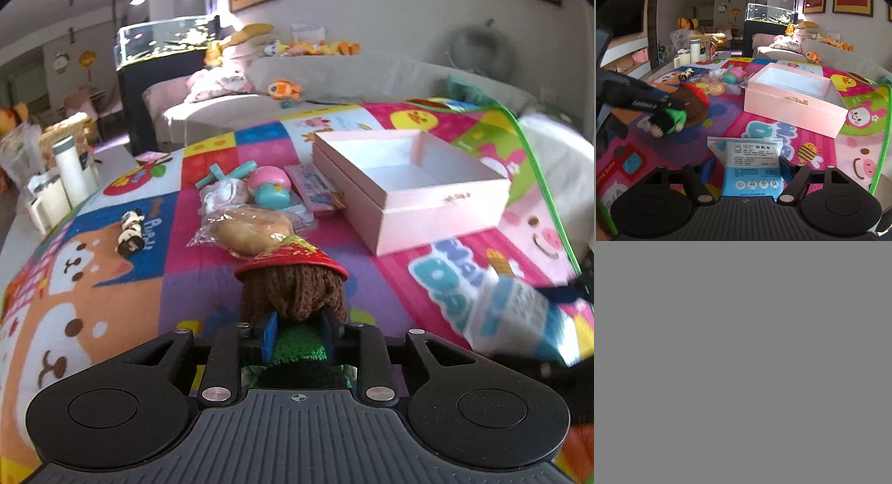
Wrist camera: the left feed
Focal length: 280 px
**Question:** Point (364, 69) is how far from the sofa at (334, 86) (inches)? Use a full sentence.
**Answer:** The sofa at (334, 86) and point (364, 69) are 8 in apart.

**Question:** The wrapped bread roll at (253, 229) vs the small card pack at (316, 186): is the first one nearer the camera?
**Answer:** Yes

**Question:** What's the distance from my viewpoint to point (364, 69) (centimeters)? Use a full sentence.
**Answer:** The camera is separated from point (364, 69) by 114 cm.

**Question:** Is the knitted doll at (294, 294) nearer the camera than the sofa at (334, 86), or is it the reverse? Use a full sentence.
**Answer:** The nearer to the camera, of the knitted doll at (294, 294) and the sofa at (334, 86), is the knitted doll.

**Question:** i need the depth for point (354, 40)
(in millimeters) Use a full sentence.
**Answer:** The z-distance from the camera to point (354, 40) is 1273 mm.

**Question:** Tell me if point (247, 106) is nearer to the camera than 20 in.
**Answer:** No

